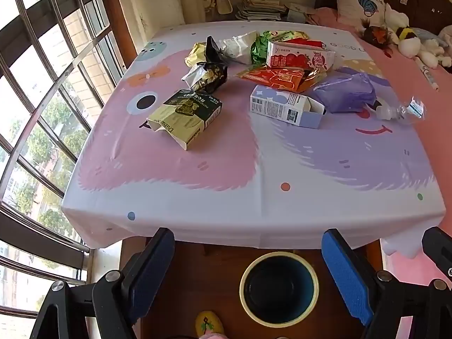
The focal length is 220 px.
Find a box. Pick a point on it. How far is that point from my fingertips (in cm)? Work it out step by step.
Where the fingertips would meet: pixel (248, 233), depth ≈ 13.1 cm
Box: pixel (282, 105), depth ≈ 29.6 cm
Forward = object depth − fingertip depth = 29.6 − 13.1 = 16.5 cm
Right of the fingertips ≈ 4.7 cm
Down from the fingertips ≈ -13.4 cm
Straight-line distance = √(forward² + right² + down²) = √(16.5² + 4.7² + (-13.4)²) = 21.8 cm
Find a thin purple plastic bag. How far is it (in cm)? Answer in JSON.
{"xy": [342, 93], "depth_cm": 30.4}
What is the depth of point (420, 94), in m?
0.63
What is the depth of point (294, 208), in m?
0.24
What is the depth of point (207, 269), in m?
0.81
